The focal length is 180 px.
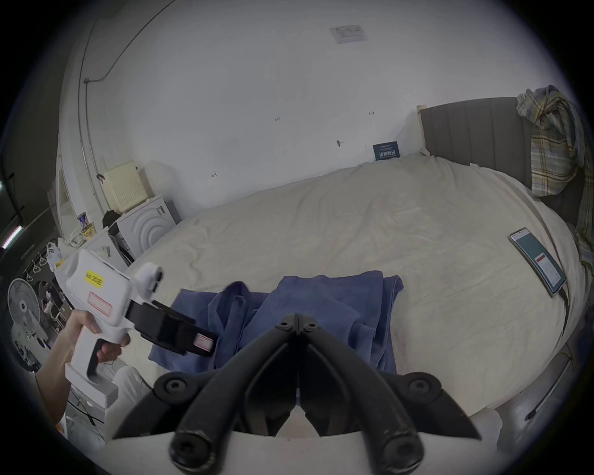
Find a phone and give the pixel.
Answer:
[538, 260]

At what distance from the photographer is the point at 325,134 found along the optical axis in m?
1.007

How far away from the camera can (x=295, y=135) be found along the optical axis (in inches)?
40.93

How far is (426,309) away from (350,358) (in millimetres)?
190

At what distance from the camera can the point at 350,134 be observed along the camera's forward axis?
975mm

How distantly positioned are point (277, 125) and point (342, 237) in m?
1.013

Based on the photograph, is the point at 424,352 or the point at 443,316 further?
the point at 443,316

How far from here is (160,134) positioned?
1.115m

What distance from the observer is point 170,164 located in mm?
1272

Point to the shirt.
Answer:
(337, 304)

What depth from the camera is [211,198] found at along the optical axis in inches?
54.59

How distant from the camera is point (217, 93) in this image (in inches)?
36.21

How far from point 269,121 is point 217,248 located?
94.4 centimetres

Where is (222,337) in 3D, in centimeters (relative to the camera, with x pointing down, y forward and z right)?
(13.3, 19.8, -9.9)

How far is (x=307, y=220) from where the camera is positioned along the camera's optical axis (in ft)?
1.661

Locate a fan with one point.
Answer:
(23, 302)

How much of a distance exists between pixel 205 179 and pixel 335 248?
1.378 meters

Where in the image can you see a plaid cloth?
(552, 145)

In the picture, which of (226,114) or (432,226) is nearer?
(432,226)

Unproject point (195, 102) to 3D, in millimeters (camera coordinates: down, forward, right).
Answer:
(-1065, 960, -797)

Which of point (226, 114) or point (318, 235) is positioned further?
point (226, 114)

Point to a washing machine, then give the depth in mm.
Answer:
(145,224), 1101 mm
